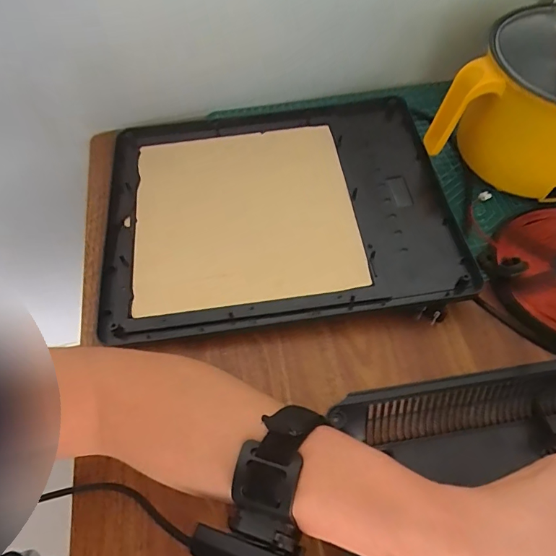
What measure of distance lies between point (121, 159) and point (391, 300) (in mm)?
343

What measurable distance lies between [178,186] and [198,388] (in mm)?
286

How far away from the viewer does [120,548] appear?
306 millimetres

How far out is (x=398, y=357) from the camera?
1.234 ft

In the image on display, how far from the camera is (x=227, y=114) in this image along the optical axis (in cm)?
53.7

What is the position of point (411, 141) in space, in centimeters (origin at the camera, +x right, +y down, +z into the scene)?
(15.2, -15.5, 48.6)

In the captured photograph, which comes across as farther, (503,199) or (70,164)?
(70,164)

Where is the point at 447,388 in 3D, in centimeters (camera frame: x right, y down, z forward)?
(12.6, 8.2, 31.7)

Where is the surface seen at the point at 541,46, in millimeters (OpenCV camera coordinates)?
(323, -283, 520)

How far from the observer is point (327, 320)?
382 millimetres

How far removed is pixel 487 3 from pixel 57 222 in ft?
2.228

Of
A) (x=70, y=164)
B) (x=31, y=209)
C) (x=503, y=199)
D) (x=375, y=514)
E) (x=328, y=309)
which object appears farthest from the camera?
(x=31, y=209)

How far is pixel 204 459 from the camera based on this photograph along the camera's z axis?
0.251 meters

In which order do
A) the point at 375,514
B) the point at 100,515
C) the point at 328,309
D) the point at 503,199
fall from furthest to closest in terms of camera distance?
the point at 503,199 > the point at 328,309 > the point at 100,515 > the point at 375,514

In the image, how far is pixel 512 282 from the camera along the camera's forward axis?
0.405 meters

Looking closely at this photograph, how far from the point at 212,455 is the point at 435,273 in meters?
0.260

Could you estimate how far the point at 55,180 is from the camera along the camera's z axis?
61.7 centimetres

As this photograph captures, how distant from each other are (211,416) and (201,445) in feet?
0.057

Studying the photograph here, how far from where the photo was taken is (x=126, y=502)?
0.320m

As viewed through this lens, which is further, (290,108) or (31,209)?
(31,209)

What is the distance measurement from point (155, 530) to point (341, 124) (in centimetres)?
44.4

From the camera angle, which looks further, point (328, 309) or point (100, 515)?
point (328, 309)

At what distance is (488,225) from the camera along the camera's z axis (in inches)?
17.87
